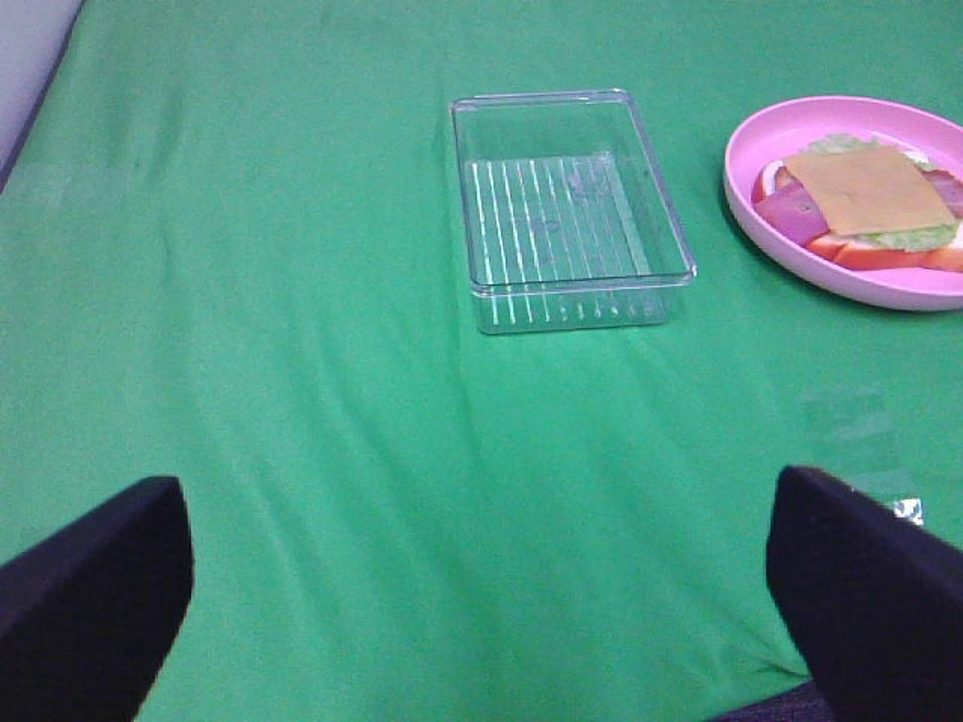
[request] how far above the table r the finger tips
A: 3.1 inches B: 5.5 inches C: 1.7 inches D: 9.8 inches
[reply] D
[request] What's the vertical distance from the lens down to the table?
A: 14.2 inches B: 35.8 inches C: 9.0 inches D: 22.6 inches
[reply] A
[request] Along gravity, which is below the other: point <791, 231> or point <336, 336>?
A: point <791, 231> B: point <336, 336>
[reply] B
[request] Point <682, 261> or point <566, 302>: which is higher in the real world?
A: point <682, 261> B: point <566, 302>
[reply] A
